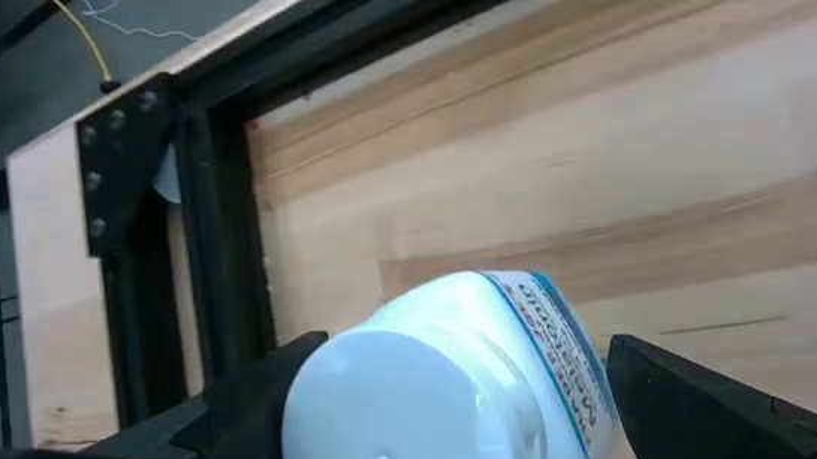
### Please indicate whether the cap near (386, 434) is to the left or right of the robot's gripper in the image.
left

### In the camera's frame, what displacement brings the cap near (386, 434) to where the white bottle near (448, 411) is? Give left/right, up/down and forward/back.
right 0.8 centimeters, then up 0.4 centimeters, then back 0.3 centimeters

